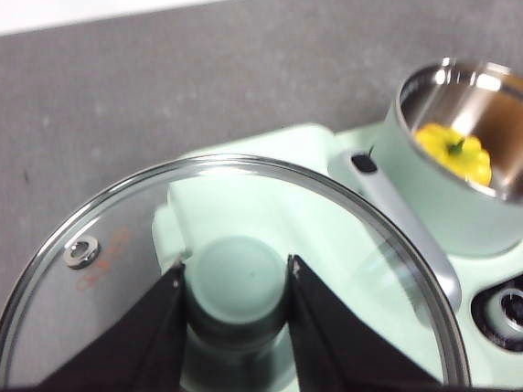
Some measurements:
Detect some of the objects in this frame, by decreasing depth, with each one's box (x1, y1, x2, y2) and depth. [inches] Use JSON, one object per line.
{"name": "yellow bell pepper", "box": [415, 122, 492, 186], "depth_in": 14.5}
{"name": "light green toy stove", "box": [153, 124, 523, 387], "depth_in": 6.8}

